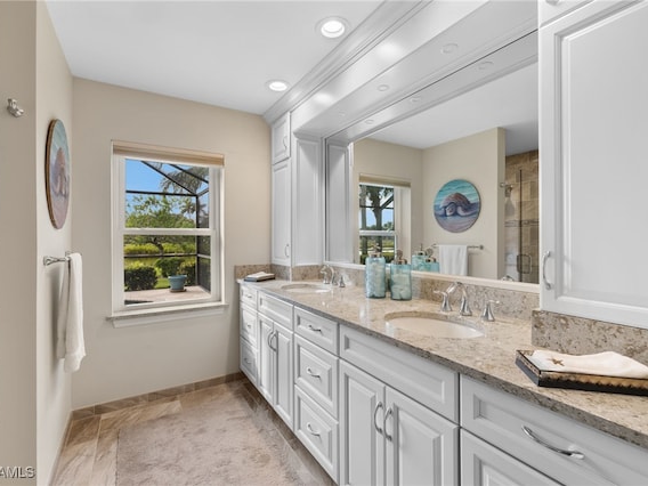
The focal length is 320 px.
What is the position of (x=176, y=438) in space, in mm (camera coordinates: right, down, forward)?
(-935, 1237, 2031)

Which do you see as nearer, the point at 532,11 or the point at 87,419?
the point at 532,11

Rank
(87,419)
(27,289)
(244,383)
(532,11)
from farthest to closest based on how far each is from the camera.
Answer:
(244,383) > (87,419) > (27,289) > (532,11)

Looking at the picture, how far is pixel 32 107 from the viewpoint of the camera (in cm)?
141

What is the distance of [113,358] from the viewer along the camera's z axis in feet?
7.78

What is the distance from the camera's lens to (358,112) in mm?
2194

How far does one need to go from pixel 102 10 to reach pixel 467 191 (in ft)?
6.71

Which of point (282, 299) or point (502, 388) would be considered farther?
point (282, 299)

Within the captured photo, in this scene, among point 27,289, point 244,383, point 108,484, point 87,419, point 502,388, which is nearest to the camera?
point 502,388

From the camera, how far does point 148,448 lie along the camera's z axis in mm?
1940

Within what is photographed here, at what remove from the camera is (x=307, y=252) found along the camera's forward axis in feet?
8.83

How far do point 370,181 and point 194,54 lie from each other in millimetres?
1366

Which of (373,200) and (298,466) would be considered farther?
(373,200)

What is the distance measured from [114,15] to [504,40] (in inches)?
73.4

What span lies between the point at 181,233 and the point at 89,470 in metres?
1.64

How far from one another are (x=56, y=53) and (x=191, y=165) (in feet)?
3.60

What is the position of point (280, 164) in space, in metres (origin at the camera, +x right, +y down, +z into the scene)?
(-0.38, -0.68, 2.81)

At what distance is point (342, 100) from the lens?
2.01m

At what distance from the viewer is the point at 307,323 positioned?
1.75m

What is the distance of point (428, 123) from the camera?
73.5 inches

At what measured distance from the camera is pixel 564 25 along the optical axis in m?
0.94

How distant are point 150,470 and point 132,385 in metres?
0.85

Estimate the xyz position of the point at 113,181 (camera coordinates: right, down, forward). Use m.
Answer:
(-1.61, -0.47, 2.45)
